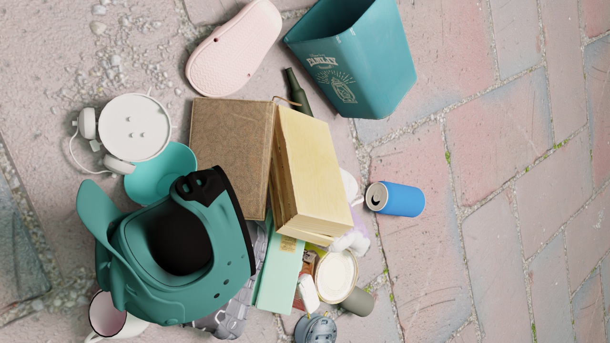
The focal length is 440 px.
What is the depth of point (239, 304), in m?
0.729
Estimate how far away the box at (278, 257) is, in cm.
84.3
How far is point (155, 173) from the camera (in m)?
0.700
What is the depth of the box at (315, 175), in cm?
81.7
